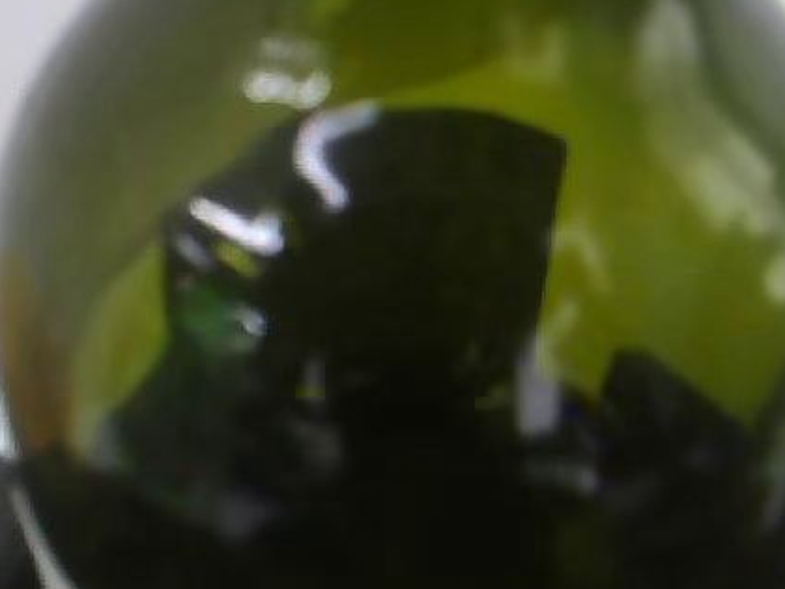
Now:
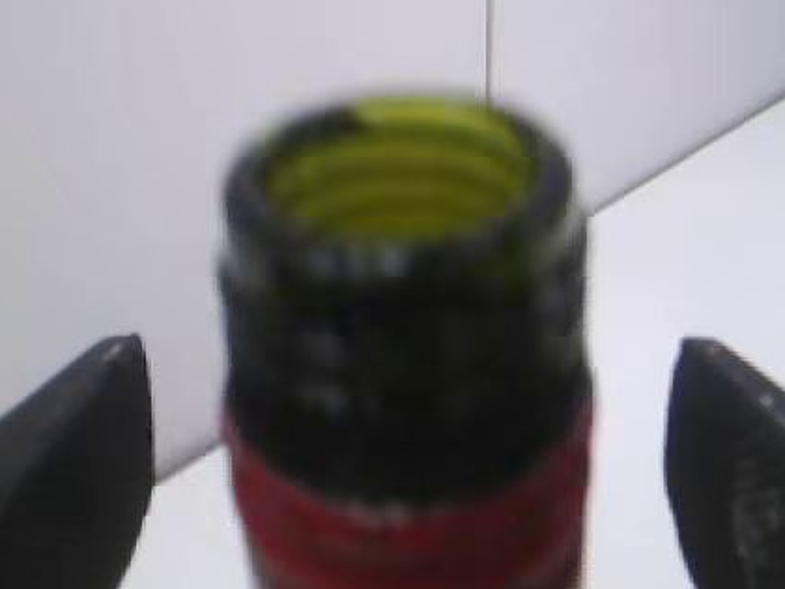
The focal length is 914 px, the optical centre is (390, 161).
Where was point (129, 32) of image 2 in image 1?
out of view
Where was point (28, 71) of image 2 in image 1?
out of view
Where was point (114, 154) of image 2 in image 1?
out of view
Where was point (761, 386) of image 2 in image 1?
on the gripper
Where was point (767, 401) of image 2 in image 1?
on the gripper
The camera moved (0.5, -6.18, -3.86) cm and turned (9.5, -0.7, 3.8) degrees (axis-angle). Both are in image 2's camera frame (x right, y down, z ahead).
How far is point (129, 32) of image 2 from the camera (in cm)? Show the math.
Same point in image 1: out of view, so can't triangulate
Estimated depth ≈ 33.6 cm
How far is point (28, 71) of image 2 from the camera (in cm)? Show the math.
Same point in image 1: out of view, so can't triangulate
Estimated depth ≈ 31.4 cm
